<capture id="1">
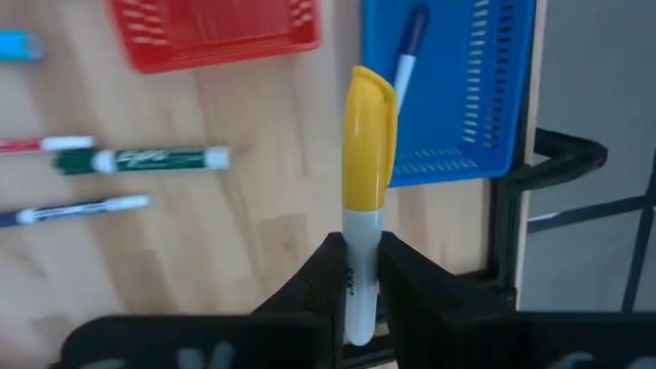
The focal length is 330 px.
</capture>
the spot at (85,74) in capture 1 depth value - 0.23m
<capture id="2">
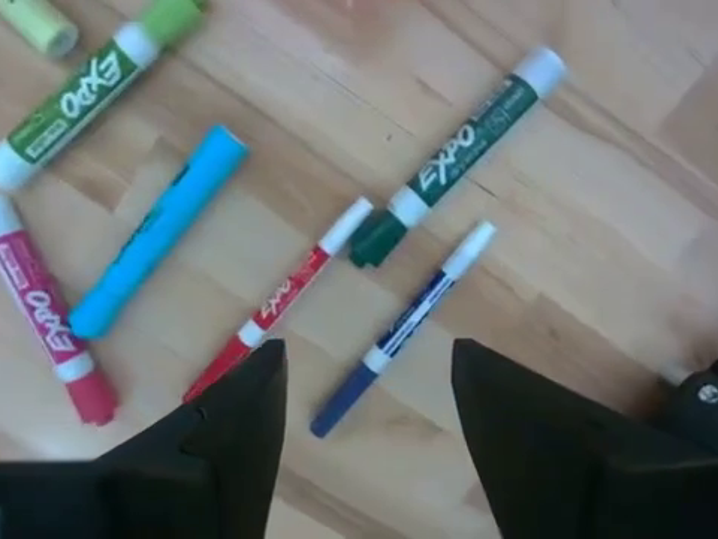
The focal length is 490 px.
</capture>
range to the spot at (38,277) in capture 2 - 0.21m
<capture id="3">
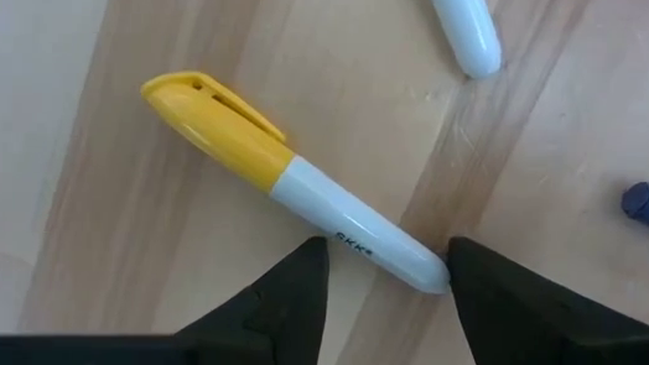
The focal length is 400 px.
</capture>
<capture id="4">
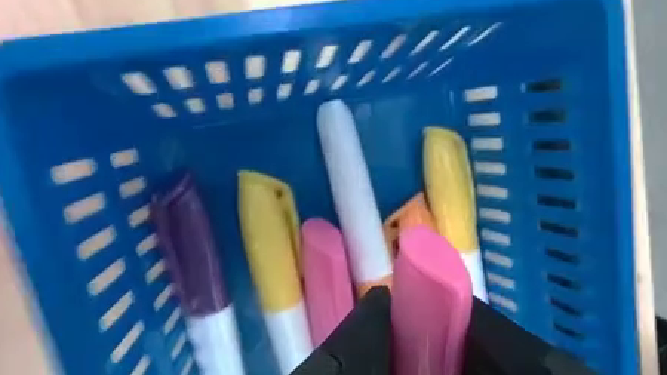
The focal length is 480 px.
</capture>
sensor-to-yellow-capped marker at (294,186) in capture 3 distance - 0.09m
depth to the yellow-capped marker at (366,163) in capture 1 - 0.09m
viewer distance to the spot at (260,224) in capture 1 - 0.28m
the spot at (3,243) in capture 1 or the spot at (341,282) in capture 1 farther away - the spot at (3,243) in capture 1
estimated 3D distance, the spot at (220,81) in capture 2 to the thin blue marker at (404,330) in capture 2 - 0.14m
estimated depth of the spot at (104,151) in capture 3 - 0.10m
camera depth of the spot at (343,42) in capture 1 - 0.25m
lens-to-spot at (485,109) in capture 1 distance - 0.26m
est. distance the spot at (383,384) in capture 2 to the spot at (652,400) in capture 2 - 0.14m
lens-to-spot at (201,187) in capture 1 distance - 0.26m
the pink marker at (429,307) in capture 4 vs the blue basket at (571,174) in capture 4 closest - the pink marker
